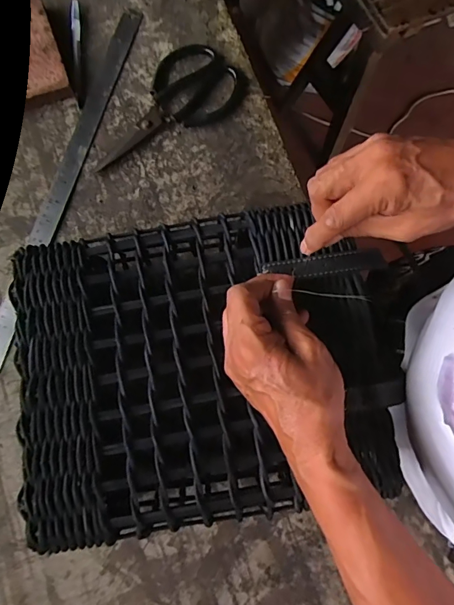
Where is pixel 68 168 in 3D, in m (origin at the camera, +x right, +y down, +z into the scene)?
(-0.190, -0.161, 0.485)

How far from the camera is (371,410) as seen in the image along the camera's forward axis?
336 mm

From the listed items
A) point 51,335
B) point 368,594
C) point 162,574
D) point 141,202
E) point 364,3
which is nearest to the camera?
point 368,594

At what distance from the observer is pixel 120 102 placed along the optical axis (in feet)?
1.652

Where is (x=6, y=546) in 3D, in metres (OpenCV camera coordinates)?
(-0.220, 0.242, 0.424)

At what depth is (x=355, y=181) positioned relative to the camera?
28.3 centimetres

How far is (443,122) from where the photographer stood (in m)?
1.514

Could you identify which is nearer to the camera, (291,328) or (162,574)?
(291,328)

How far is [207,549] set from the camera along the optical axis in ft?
1.408

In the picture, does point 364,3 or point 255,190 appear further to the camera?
point 364,3

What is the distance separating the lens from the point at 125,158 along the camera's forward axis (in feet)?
1.620

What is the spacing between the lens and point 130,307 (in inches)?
13.41

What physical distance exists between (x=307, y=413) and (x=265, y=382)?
0.032 m

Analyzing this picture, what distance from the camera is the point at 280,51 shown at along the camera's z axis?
132.5 centimetres

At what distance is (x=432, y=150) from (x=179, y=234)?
0.654 feet

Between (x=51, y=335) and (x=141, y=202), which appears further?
(x=141, y=202)

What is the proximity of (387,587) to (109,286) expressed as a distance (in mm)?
270

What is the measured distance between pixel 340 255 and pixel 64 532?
0.970 ft

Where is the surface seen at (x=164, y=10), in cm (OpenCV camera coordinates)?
(-8.3, -38.8, 52.8)

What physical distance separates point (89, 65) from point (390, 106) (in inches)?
58.04

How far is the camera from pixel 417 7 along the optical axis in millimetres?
831

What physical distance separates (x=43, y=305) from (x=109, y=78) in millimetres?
337

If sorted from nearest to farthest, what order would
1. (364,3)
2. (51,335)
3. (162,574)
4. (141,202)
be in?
(51,335) → (162,574) → (141,202) → (364,3)
